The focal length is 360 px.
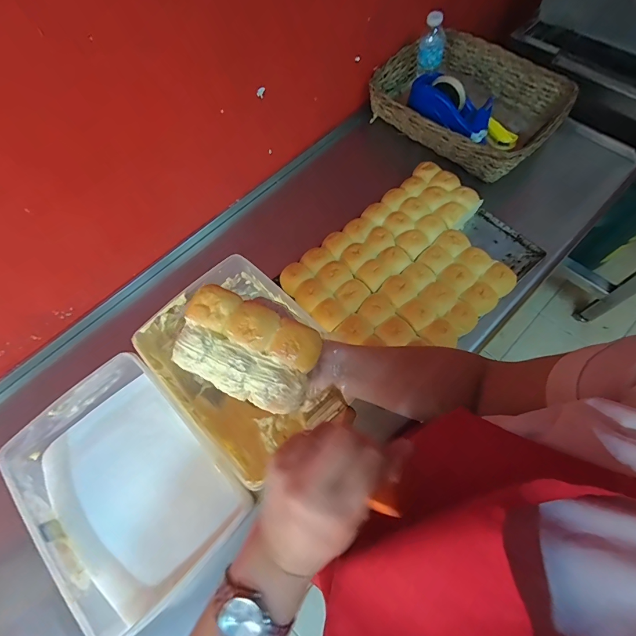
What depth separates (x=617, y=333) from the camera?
1461 millimetres

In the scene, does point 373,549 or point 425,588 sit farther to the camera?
point 373,549

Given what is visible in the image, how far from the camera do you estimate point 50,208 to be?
1.899ft

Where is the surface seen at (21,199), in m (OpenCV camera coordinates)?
(-0.457, -0.182, 0.550)

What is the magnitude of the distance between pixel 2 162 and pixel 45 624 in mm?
697

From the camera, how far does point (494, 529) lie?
0.543ft

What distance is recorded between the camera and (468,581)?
17.8 cm

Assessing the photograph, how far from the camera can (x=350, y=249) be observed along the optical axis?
68.4 cm

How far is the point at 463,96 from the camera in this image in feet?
2.536

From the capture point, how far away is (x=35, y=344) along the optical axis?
2.201 ft

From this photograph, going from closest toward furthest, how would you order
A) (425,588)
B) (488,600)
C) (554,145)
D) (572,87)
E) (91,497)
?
1. (488,600)
2. (425,588)
3. (91,497)
4. (572,87)
5. (554,145)

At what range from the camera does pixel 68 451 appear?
1.939 ft

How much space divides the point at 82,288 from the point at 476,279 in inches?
29.05

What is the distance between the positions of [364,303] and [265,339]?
284 millimetres

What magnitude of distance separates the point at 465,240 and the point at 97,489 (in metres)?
0.757

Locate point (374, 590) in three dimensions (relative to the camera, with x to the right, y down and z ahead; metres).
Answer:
(0.035, 0.167, 0.218)

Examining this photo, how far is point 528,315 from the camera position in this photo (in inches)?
58.01

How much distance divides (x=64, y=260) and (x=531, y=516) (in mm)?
743

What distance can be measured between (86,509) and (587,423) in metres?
0.650

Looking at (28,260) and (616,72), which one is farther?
(616,72)

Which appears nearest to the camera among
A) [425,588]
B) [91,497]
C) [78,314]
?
[425,588]

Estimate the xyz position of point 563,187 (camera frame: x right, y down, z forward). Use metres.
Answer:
(0.688, -0.366, 0.999)
